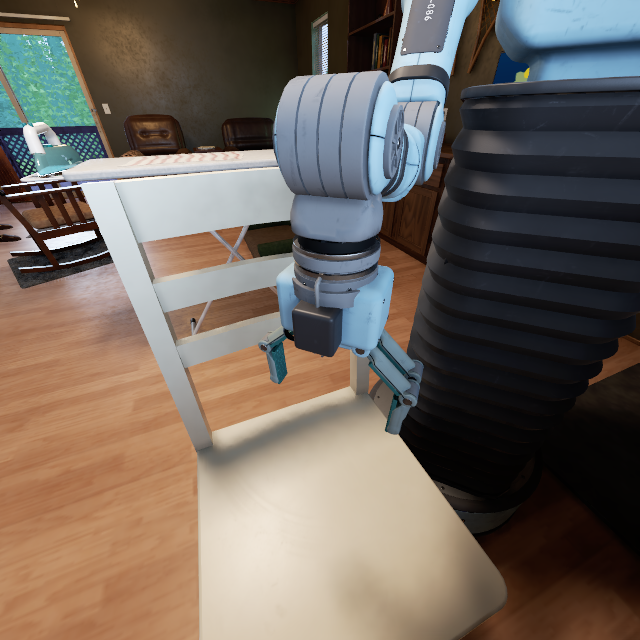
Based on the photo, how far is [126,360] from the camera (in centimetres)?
146.6

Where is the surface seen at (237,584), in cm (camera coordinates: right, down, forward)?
(-12.1, 38.8, 41.7)

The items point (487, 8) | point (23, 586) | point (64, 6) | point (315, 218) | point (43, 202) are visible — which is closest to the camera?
point (315, 218)

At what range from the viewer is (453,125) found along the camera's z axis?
7.309 feet

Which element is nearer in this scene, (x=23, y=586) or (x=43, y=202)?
(x=23, y=586)

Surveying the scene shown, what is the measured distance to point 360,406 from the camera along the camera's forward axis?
66.8 centimetres

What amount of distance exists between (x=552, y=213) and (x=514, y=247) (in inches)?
2.13

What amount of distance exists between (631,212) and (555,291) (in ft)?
0.371

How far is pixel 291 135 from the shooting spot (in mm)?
149

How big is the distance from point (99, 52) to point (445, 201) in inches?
223.19

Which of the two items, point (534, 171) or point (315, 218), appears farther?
point (534, 171)

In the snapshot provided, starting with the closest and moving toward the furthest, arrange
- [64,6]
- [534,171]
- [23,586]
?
[534,171] < [23,586] < [64,6]

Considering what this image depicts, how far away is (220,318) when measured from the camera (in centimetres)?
175.8

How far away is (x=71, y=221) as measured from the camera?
2271mm

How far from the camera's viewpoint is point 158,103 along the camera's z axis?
4.250 metres

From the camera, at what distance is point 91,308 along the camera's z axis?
187.4 cm

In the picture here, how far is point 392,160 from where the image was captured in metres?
0.162

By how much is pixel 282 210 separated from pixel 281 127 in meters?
0.317

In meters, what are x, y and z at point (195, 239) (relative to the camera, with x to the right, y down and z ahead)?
(-1.271, -0.822, 2.902)

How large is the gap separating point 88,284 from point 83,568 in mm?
1987

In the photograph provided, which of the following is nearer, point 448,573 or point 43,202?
point 448,573

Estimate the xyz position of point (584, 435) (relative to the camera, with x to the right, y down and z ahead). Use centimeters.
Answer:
(99.3, 43.4, 106.8)

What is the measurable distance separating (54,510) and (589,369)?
1.454 m
